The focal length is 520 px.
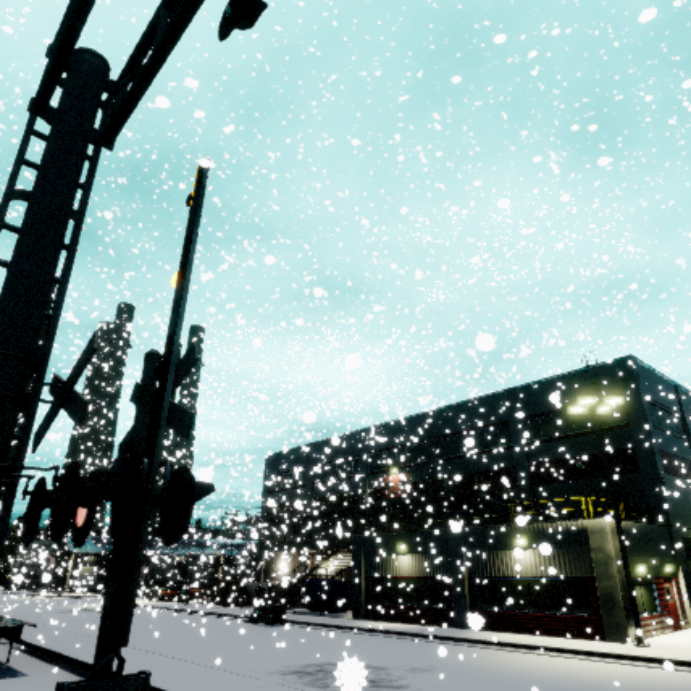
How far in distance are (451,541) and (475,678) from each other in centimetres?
1283

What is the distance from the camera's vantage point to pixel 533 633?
23972mm

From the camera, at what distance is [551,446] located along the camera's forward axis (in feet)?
112

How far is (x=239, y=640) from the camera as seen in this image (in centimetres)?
2545

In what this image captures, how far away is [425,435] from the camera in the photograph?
4235 cm

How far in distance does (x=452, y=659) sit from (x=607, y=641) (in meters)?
7.37

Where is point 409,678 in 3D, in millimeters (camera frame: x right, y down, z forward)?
(2011, 10388, 15968)

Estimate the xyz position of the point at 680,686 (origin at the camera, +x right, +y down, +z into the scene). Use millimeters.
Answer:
(9507, 9696, 14297)

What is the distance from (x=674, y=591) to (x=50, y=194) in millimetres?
31926

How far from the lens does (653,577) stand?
80.7 feet

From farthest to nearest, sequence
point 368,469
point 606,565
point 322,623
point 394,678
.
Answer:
1. point 368,469
2. point 322,623
3. point 606,565
4. point 394,678

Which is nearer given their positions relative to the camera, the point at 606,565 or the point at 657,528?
the point at 606,565

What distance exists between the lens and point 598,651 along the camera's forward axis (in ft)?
61.4

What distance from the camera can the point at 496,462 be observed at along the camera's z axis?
1452 inches

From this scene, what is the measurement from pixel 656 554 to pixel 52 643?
28.8m

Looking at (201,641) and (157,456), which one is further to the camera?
(201,641)

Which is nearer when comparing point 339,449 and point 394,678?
point 394,678

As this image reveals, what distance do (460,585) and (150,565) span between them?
60212 millimetres

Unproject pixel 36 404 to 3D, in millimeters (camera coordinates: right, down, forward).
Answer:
(-3111, 606, 5324)

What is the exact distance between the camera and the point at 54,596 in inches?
2673

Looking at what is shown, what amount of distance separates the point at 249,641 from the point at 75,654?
791cm

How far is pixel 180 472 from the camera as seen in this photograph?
524 cm

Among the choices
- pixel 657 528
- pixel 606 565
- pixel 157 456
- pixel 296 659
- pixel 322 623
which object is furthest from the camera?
pixel 322 623
